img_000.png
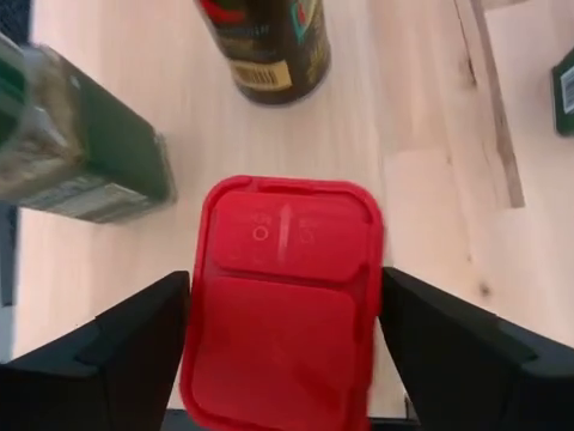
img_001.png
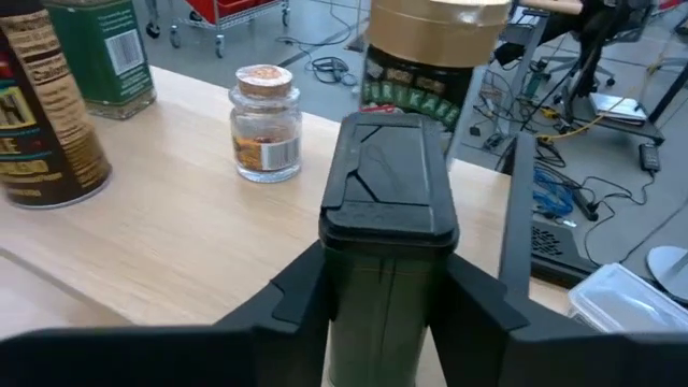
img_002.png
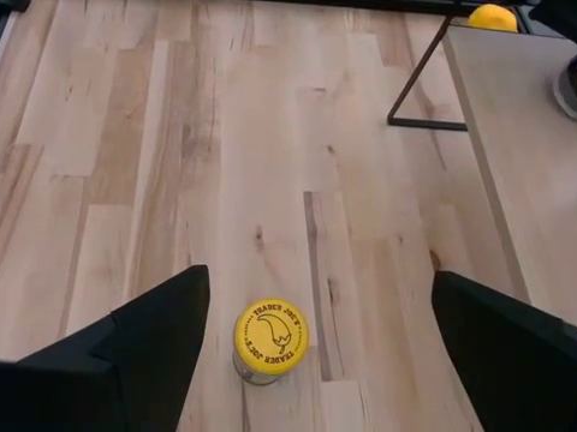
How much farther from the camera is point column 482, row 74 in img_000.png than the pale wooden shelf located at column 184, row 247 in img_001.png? 16 cm
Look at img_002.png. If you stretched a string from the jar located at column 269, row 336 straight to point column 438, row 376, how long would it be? 20 cm
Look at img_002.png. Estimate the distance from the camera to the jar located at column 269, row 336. 25 cm
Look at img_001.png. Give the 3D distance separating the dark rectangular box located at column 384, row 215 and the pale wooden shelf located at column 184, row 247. 13 cm
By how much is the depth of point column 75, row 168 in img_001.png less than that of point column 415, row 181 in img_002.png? 28 cm
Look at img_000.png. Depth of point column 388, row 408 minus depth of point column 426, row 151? -16 cm
